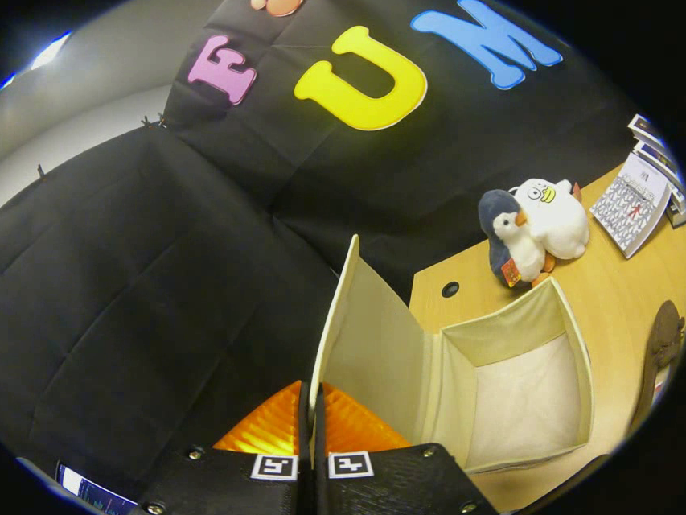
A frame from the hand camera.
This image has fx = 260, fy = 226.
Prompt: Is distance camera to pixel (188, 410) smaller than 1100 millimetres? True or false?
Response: True.

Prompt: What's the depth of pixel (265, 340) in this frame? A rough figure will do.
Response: About 76 centimetres.

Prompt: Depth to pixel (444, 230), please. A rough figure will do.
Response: About 77 centimetres.

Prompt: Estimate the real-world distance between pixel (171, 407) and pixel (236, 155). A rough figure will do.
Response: About 98 centimetres.

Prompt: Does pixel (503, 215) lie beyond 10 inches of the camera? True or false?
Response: True.

